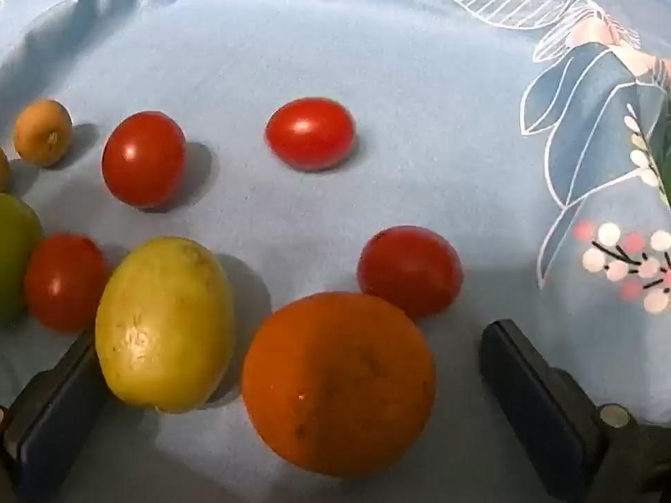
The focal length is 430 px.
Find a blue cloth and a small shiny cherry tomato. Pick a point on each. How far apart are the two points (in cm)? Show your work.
Blue cloth: at (514, 72), depth ~ 19.4 cm
Small shiny cherry tomato: at (407, 267), depth ~ 10.3 cm
Offset across the image ~ 11.8 cm
Depth offset = 19.4 - 10.3 = 9.1 cm
Distance = sqrt(offset across the image**2 + depth offset**2) = sqrt(11.8**2 + 9.1**2) = 14.9 cm
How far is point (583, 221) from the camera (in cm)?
11.8
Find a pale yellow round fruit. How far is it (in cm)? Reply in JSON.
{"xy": [44, 126], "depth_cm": 13.5}
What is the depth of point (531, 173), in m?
0.149
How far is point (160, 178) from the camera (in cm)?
12.6
